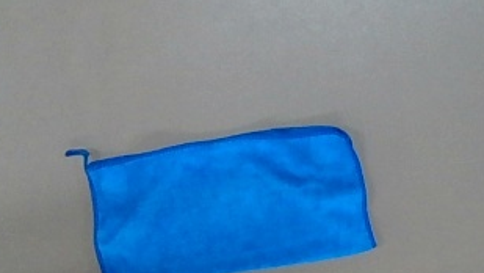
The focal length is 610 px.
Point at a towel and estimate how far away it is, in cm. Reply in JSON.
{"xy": [229, 206], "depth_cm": 65.4}
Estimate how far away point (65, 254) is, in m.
0.67
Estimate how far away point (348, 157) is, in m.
0.64
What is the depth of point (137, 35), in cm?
63.9
